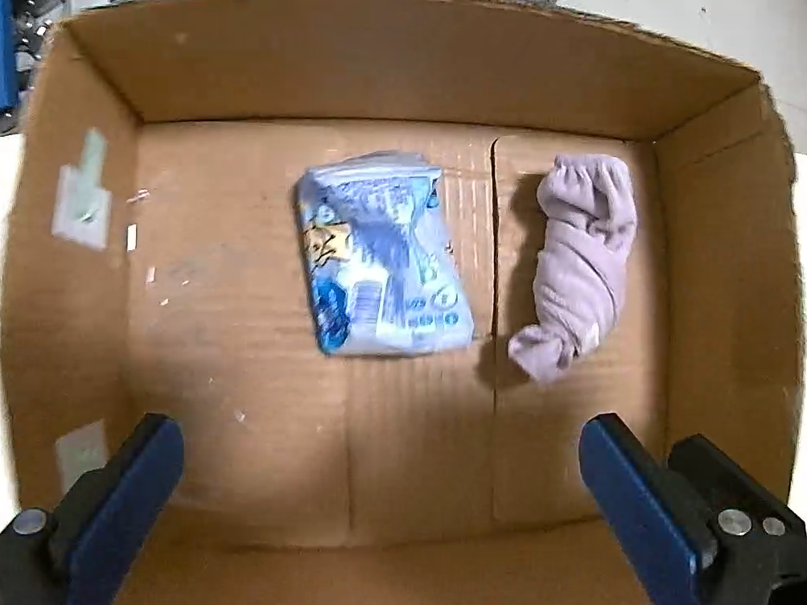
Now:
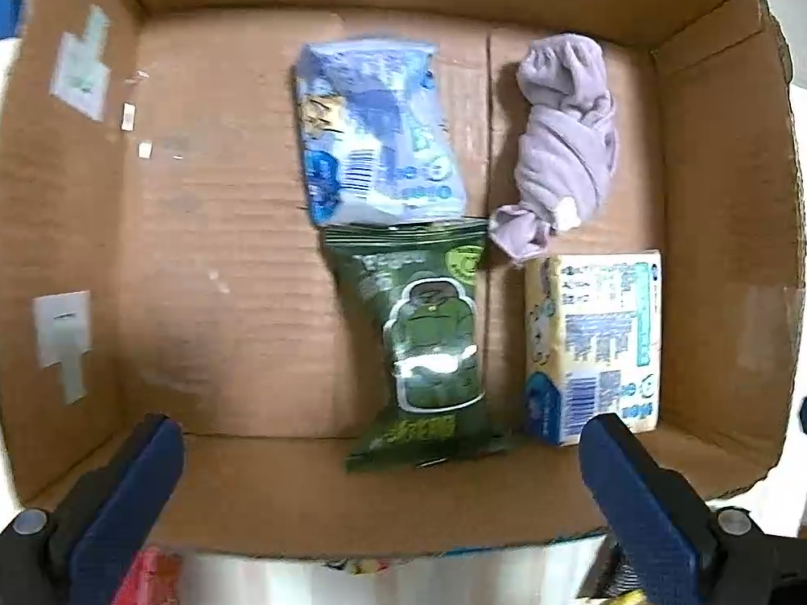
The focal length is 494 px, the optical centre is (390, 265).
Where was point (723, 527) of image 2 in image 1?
on the gripper
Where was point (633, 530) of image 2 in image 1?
on the gripper
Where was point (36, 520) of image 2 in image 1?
on the gripper
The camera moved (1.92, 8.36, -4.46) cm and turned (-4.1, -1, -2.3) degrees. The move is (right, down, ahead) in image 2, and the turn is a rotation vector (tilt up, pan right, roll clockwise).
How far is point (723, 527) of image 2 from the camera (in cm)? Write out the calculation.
In image 1: it moves with the camera, so can't triangulate
Estimated depth ≈ 6.1 cm
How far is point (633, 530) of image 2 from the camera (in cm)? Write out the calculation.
In image 1: it moves with the camera, so can't triangulate
Estimated depth ≈ 7.8 cm
